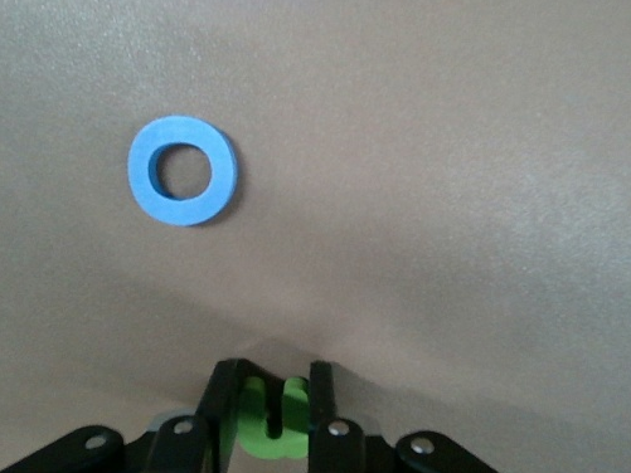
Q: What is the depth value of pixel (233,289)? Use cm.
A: Depth: 15 cm.
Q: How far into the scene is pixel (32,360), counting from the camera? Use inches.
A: The depth is 6 in.
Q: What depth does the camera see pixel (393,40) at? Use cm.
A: That's 14 cm.
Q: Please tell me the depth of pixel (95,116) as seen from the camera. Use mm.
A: 146 mm.
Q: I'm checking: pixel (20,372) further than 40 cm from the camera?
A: Nope.
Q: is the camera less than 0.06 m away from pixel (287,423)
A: Nope.
